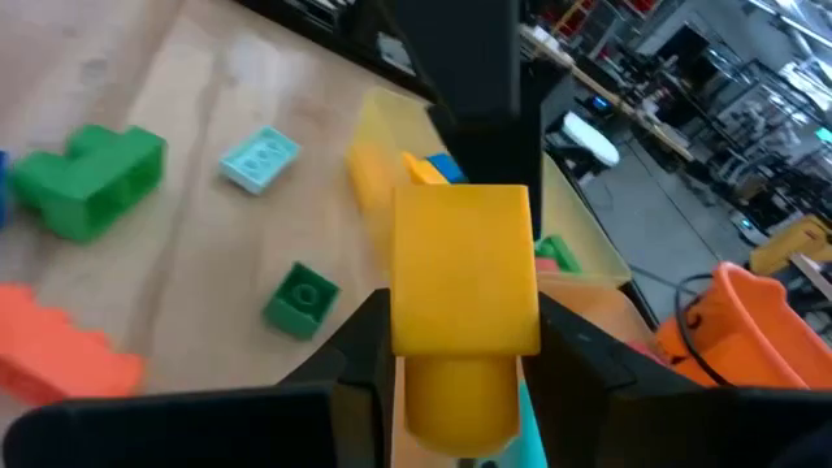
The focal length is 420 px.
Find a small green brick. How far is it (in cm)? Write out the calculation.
Pixel: (299, 307)
Opposite edges: (283, 331), (318, 275)
Size in pixels = sqrt((318 - 283)^2 + (331 - 275)^2) = 66 px
Physical size ≈ 3.7 cm
Depth = focal length * physical size / size in pixels = 420 * 3.7 / 66 = 23.5 cm
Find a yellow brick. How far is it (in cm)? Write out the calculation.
Pixel: (463, 286)
Opposite edges: (465, 185), (465, 355)
Size in pixels = 355 - 185 = 170 px
Physical size ≈ 3.6 cm
Depth = focal length * physical size / size in pixels = 420 * 3.6 / 170 = 8.9 cm
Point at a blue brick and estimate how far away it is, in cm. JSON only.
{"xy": [255, 161], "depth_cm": 29.1}
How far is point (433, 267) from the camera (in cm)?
8.8
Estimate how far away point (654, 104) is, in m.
2.78
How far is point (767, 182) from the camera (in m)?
4.30
